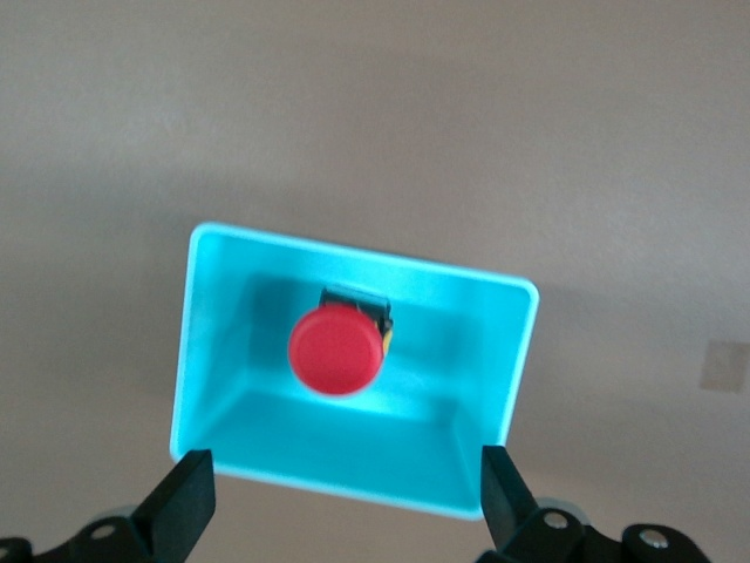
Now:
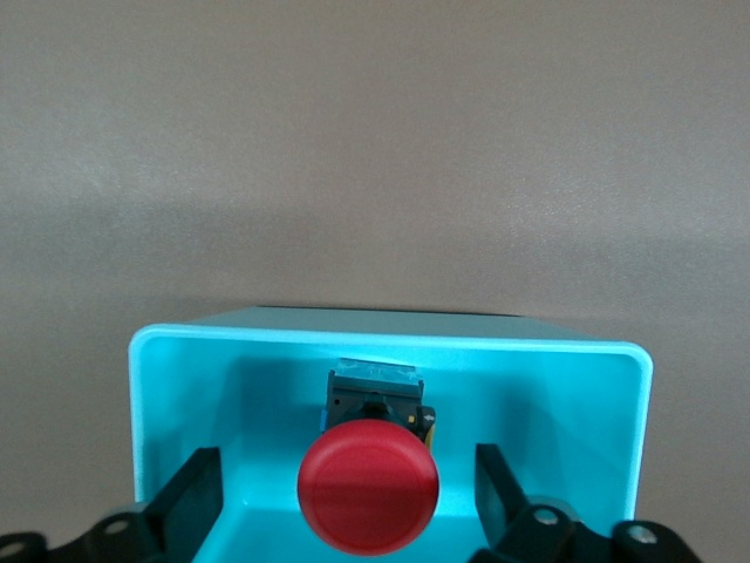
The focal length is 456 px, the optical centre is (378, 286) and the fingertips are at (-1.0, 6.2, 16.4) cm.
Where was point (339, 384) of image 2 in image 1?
[328, 294]
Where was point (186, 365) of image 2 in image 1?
[223, 262]
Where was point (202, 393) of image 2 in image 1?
[229, 288]
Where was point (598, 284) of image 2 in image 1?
[536, 254]
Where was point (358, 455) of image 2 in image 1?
[332, 327]
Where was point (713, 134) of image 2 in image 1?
[638, 151]
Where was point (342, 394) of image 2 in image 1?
[329, 300]
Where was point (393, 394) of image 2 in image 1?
[365, 306]
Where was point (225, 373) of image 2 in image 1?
[246, 280]
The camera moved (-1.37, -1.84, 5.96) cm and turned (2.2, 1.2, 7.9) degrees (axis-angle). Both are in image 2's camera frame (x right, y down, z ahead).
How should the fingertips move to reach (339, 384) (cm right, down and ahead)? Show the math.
In image 1: (328, 294)
Lens distortion: small
Without the rotation = (328, 294) rotated by (-2.2, -1.2, -7.9) degrees = (321, 319)
Parallax in y = 319 - 384 = -65 px
Pixels from centre = 319 - 286 = 33 px
Depth = (focal length * move down - pixels from centre * move ahead) / parallax = (456 * (-1.84) - 33 * 5.96) / (-65) = (-839.04 - 196.68) / (-65) = -1035.72 / (-65) = 15.9 cm
Right of the camera = (x - centre x) * depth / focal length = (339 - 378) * 15.9 / 456 = -1.4 cm
Down from the camera = (y - centre y) * depth / focal length = (384 - 286) * 15.9 / 456 = 3.4 cm
From the fingertips = (right, down, depth) - fingertips = (-1.4, 3.4, 15.9) - (-1.0, 6.2, 16.4) = (-0.4, -2.8, -0.5) cm
Between the fingers? no
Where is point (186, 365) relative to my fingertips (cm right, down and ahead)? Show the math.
In image 1: (223, 262)
Lens distortion: small
Without the rotation = (223, 262) rotated by (-2.2, -1.2, -7.9) degrees = (212, 302)
Parallax in y = 302 - 365 = -63 px
Pixels from centre = 302 - 286 = 16 px
Depth = (focal length * move down - pixels from centre * move ahead) / parallax = (456 * (-1.84) - 16 * 5.96) / (-63) = (-839.04 - 95.36) / (-63) = -934.4 / (-63) = 14.8 cm
Right of the camera = (x - centre x) * depth / focal length = (186 - 378) * 14.8 / 456 = -6.2 cm
Down from the camera = (y - centre y) * depth / focal length = (365 - 286) * 14.8 / 456 = 2.6 cm
From the fingertips = (right, down, depth) - fingertips = (-6.2, 2.6, 14.8) - (-1.0, 6.2, 16.4) = (-5.2, -3.6, -1.6) cm
Between the fingers? no
